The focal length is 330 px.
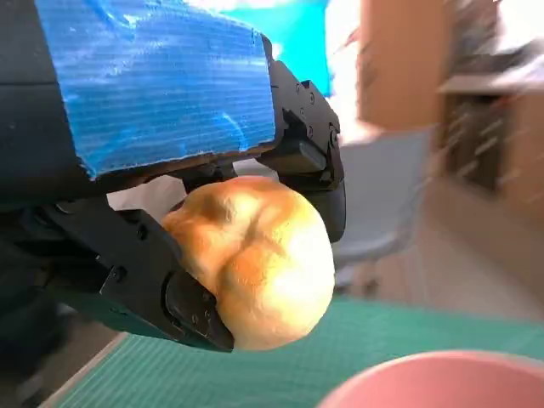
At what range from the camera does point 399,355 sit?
31.6cm

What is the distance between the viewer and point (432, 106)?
301.7 centimetres

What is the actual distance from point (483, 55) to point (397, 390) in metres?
3.018

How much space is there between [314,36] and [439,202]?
1.860 meters

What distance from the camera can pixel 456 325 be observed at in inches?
13.76

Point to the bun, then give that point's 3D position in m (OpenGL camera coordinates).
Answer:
(254, 259), at (-0.005, -0.017, -0.105)

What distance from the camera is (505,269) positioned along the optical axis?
5.264 feet

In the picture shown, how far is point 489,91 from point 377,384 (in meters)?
2.596

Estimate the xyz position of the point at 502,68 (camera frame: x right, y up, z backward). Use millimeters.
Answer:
(1664, 989, -2367)

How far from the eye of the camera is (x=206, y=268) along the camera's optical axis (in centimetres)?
10.6

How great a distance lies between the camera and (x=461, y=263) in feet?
5.529

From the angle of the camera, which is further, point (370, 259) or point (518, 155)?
point (518, 155)

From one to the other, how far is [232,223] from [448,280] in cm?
171.6

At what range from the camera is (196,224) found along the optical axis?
0.367 feet

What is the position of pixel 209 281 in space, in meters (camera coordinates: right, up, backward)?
(-0.019, -0.024, -0.106)

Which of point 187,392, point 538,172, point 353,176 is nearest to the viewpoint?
point 187,392

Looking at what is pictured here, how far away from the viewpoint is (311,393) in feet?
0.931

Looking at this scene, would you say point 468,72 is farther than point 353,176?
Yes
